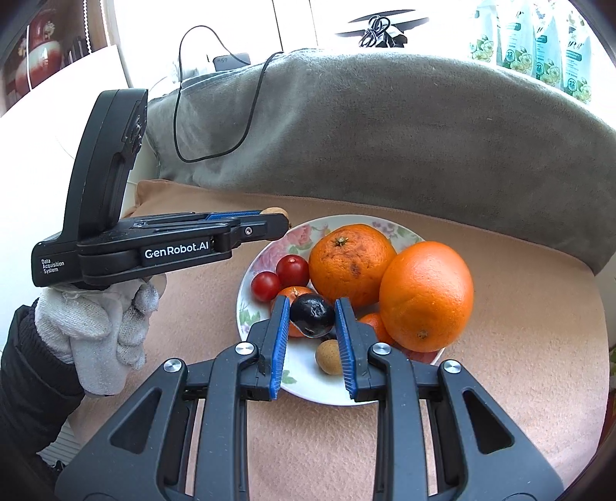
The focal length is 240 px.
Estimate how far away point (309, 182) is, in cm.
27.8
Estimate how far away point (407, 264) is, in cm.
13.2
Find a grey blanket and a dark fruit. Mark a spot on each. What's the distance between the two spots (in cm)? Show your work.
Grey blanket: at (469, 143), depth ~ 16.4 cm
Dark fruit: at (311, 313), depth ~ 10.8 cm
Difference in the image plane ~ 18.8 cm
Depth difference = 16.4 - 10.8 = 5.6 cm
Straight-line distance = sqrt(difference in the image plane**2 + depth difference**2) = sqrt(18.8**2 + 5.6**2) = 19.6 cm
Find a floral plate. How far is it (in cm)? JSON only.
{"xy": [304, 380], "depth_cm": 14.2}
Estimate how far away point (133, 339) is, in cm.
10.7
